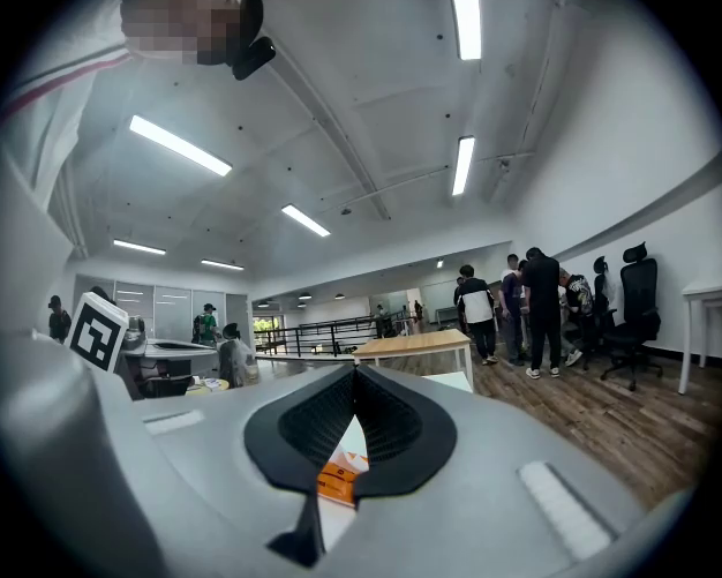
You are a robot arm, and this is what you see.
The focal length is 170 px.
So how far away from us is the surface at (381, 212) in this picture? Roughly is fine. 11 feet
Kindly provide the distance between the surface at (431, 185) and the surface at (281, 282). Roughly is fine. 15 feet
how far is the surface at (215, 193) from the surface at (381, 212) in real life
Roughly is fine. 10 feet
In three-dimensional space, how far apart are the surface at (360, 189) and the surface at (228, 182)? Roughly is fine. 7 feet
How far is the surface at (235, 250) from where the picture was taken? Roughly is fine. 14 feet
Which one is farther, camera-wise: the surface at (431, 185) or the surface at (281, 282)? the surface at (281, 282)
Say the depth of the surface at (360, 189). Roughly is fine. 9 feet
